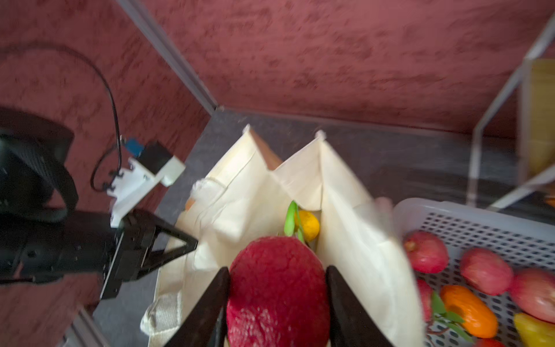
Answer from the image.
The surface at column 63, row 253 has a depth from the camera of 6.7 in.
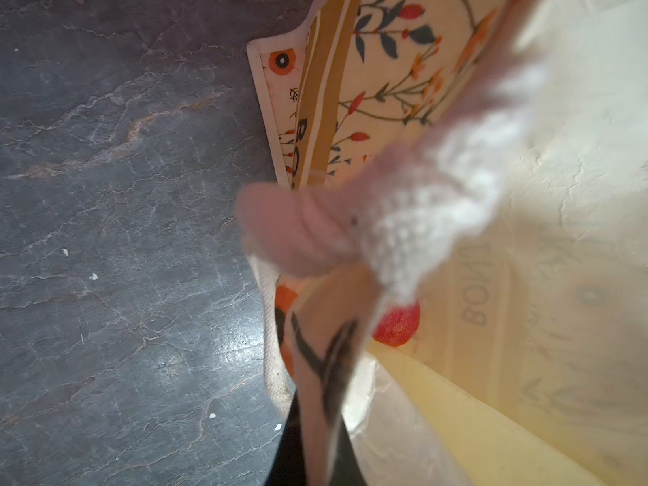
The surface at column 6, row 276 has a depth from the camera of 8.7 in.
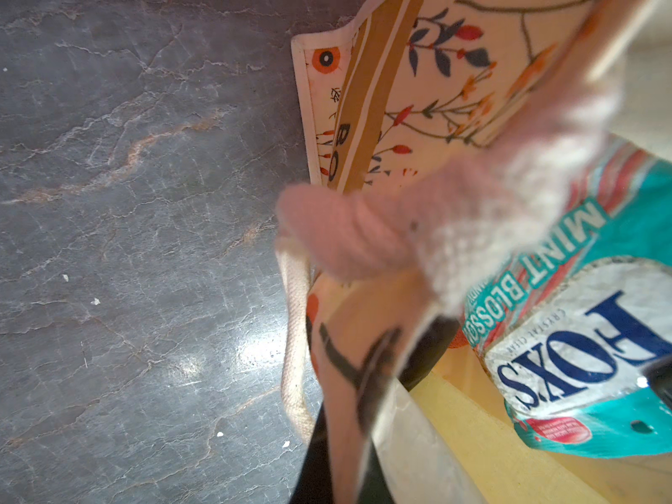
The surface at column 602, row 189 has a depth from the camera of 3.5 in.
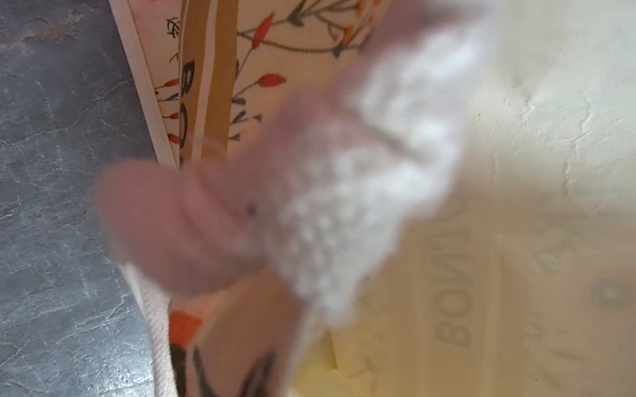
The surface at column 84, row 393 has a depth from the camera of 10.0 in.
